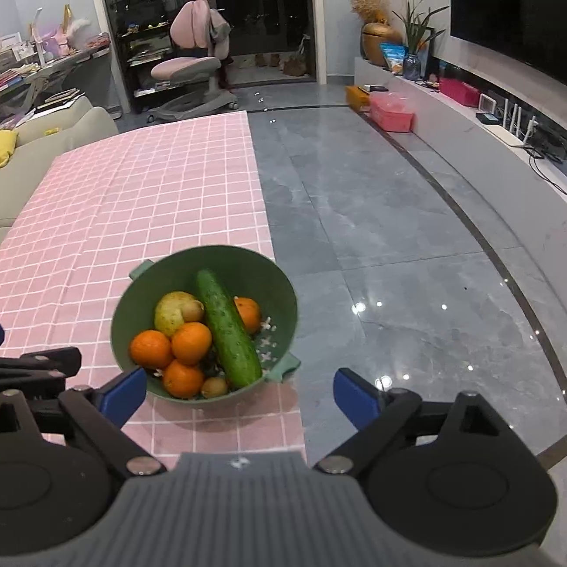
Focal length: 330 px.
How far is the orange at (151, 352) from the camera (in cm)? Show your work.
Physical size ≈ 4.1 cm
Opposite edges: (151, 329), (151, 368)
Size in pixels = 368 - 329 = 39 px
Distance from the camera = focal length × physical size / size in pixels = 330 × 4.1 / 39 = 34.7 cm
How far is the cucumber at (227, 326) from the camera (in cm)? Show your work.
Physical size ≈ 3.3 cm
Opposite edges: (211, 332), (242, 321)
Size in pixels = √((242 - 211)² + (332 - 321)²) = 33 px
Distance from the camera = focal length × physical size / size in pixels = 330 × 3.3 / 33 = 33.0 cm
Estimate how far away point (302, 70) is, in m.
2.701
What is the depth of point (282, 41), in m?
3.028
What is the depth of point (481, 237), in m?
1.022
